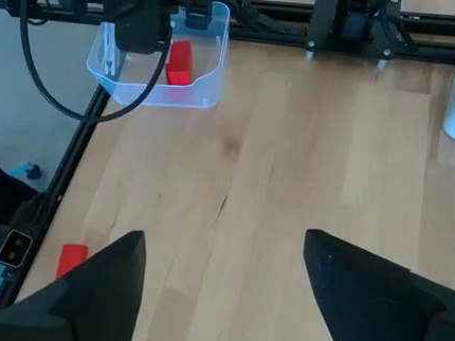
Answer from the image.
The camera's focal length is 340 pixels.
Tell me how to nudge the arm so it's aiming right at the red block at (179,67). Measure in inches. Positive means right and up. -> [-1.6, 1.8]
